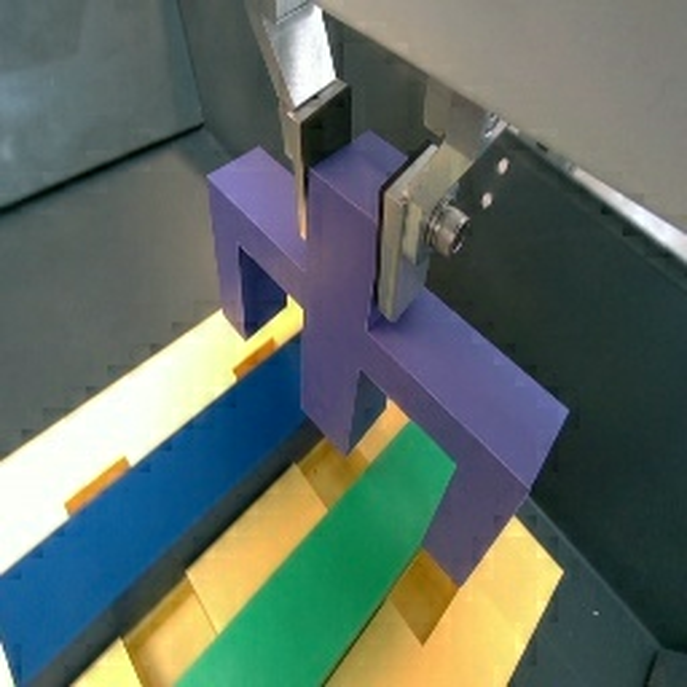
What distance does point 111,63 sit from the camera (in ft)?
1.395

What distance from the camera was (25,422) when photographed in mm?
285

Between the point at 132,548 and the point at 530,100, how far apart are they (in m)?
0.191

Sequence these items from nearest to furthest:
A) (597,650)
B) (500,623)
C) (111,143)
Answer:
(500,623) < (597,650) < (111,143)

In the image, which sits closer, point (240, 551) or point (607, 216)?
point (240, 551)

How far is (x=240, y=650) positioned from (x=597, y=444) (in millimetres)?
236

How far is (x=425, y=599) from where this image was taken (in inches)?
8.66

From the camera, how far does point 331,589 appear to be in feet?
0.599

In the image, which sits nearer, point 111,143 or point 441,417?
point 441,417

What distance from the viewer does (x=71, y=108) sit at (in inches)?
15.94

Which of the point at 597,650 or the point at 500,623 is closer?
the point at 500,623

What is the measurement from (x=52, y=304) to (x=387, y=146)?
1.034 ft

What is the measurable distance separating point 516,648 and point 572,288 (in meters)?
0.160

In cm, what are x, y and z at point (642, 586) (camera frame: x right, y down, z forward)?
(19.7, 11.8, 26.7)

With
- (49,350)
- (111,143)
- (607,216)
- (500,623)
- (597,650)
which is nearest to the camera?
(500,623)

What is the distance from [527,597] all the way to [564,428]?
3.97 inches

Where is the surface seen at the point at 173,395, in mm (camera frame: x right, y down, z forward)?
(-97, 24, 249)

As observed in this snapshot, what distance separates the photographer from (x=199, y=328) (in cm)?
27.5

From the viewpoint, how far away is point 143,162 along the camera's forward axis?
43.8cm

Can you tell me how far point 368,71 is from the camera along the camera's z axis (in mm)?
313

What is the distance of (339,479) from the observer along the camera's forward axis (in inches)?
10.02

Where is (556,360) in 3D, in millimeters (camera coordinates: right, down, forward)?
(146, 9, 275)

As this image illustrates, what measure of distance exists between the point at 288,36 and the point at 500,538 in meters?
0.214
